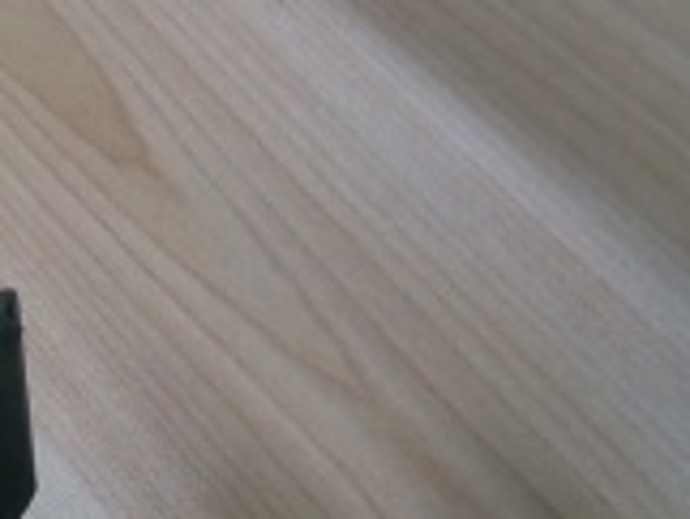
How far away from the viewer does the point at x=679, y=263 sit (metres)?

Looks like 0.158 metres.

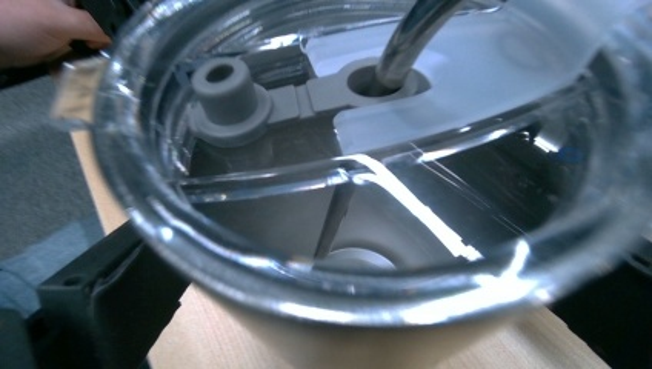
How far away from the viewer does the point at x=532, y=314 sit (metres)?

Looks like 0.192 metres.

